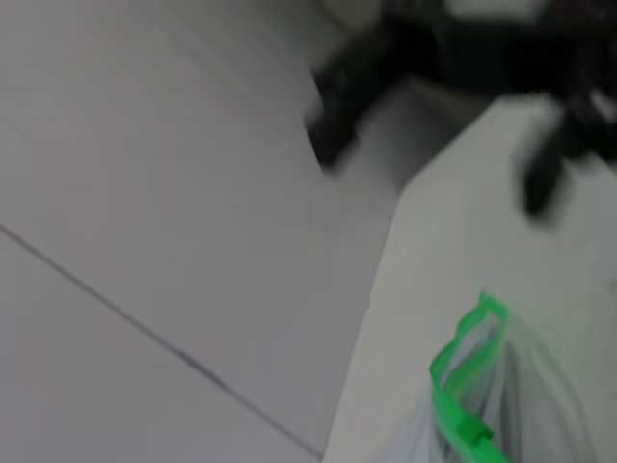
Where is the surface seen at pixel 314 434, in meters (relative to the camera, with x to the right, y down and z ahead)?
(0.012, 0.190, 0.558)

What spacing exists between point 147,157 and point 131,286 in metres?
0.15

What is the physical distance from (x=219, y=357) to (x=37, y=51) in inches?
14.20

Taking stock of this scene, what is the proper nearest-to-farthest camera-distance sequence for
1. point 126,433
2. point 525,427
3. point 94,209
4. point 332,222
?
point 525,427
point 126,433
point 94,209
point 332,222

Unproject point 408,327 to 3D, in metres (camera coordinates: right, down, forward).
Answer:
(0.100, 0.088, 0.556)

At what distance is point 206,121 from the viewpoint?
2.292 ft

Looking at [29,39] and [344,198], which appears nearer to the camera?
[29,39]

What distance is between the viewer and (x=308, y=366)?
601 millimetres

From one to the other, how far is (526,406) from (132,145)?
0.45 m

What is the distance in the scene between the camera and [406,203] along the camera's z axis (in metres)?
0.83

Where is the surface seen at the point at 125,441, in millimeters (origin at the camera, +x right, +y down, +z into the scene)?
(-137, 161, 461)

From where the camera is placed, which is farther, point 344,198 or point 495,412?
point 344,198

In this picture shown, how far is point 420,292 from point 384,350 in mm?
68

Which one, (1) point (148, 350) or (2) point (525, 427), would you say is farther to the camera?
(1) point (148, 350)

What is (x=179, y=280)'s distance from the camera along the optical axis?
566 mm

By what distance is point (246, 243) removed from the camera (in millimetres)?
638

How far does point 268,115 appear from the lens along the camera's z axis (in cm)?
77.4

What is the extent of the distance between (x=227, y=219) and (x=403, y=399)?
0.28m

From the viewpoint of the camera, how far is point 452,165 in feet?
2.48

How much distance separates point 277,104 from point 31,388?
0.49 m

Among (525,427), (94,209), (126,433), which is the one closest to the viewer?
(525,427)

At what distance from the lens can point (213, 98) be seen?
2.379 ft

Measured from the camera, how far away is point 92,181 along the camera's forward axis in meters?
0.56
